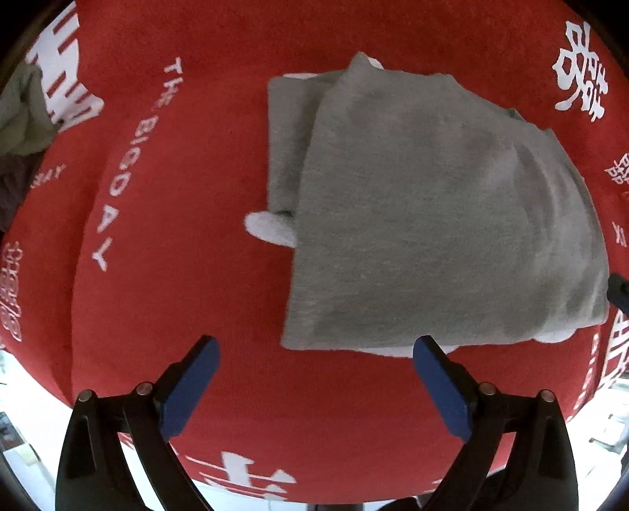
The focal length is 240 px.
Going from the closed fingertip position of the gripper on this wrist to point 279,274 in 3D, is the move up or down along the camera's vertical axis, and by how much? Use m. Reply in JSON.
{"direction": "up", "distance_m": 0.031}

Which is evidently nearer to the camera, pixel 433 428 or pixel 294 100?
pixel 433 428

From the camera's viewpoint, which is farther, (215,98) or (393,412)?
(215,98)

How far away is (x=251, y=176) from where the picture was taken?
0.172 metres

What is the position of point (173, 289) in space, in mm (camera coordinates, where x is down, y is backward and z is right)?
(15, -158, -104)

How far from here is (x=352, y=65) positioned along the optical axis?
0.178 m

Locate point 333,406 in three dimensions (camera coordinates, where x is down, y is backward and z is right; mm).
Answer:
(91, -143, 12)

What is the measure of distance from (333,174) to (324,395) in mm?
148

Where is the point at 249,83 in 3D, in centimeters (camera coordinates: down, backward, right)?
(-20.0, -20.0, -7.1)

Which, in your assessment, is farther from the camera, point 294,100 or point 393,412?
point 294,100

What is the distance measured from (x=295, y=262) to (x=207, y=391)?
113 mm

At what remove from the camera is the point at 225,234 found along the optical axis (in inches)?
6.43

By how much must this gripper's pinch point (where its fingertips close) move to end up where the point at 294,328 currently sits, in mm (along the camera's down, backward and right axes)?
(0, -9, -12)

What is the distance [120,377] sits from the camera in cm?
15.1

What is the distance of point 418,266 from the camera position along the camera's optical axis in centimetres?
14.7

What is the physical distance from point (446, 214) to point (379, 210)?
5.3 cm

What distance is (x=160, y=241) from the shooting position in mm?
165

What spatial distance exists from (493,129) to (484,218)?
13.0 centimetres

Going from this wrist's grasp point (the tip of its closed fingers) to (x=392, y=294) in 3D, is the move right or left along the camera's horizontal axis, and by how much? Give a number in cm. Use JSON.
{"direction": "right", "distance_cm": 4.8}

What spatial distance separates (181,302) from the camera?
0.156 m

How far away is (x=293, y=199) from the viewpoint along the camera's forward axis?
0.152m

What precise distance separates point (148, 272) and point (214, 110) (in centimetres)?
16.9

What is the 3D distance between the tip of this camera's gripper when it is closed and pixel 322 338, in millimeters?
11

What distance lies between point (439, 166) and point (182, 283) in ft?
0.704

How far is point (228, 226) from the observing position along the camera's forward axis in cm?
16.4
